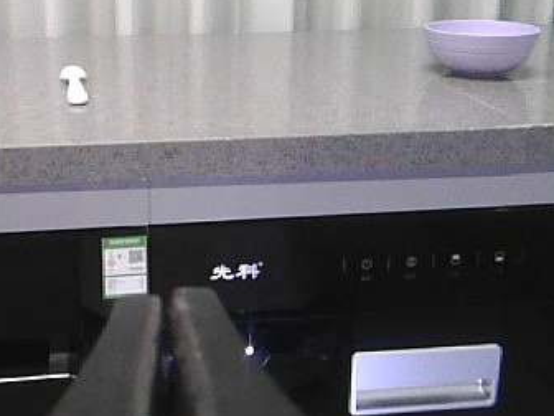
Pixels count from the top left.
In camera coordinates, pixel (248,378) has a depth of 9.3 cm.
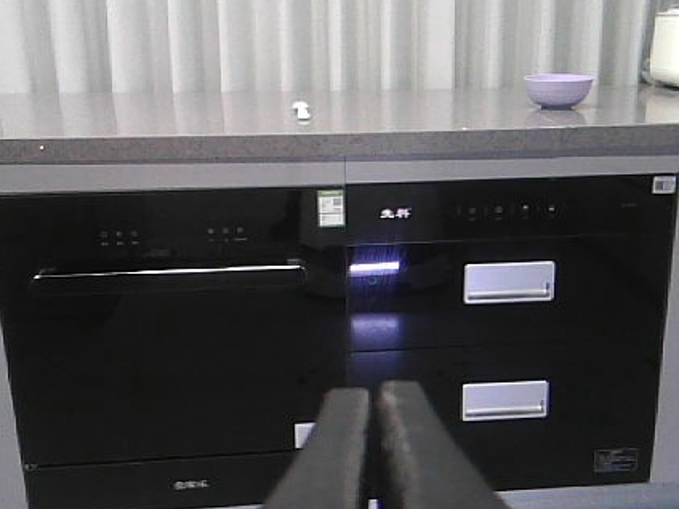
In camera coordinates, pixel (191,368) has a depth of 140.6 cm.
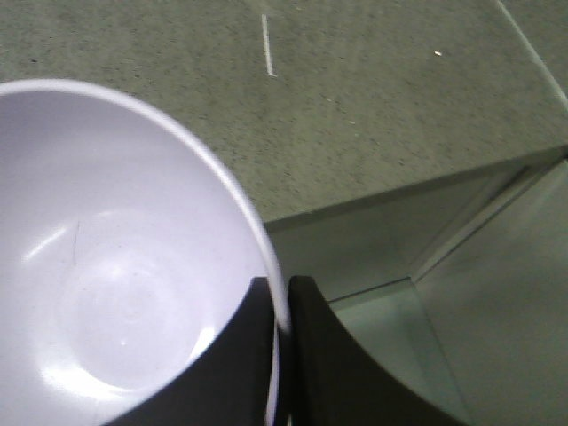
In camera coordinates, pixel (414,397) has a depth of 6.7 cm.
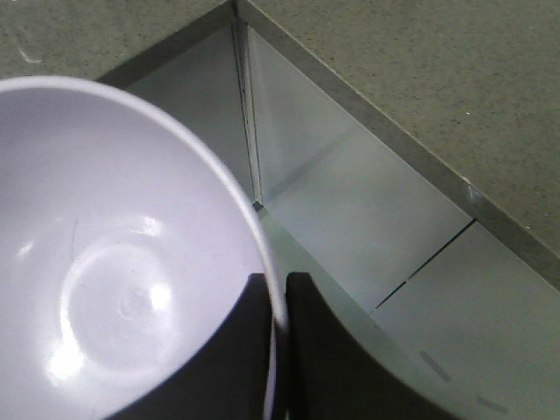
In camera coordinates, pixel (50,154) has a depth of 14.6 cm.
